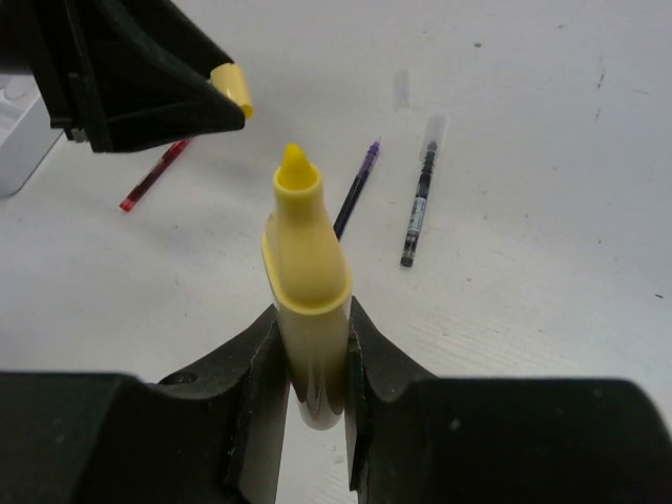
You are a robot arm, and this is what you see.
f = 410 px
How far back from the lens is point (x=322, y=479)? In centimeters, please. 28.9cm
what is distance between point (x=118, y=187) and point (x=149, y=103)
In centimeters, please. 24.9cm
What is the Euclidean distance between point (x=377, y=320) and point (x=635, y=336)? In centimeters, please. 17.6cm
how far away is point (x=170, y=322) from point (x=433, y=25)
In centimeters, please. 38.1cm
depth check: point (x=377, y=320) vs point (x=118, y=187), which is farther point (x=118, y=187)
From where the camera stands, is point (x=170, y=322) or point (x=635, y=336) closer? point (x=635, y=336)
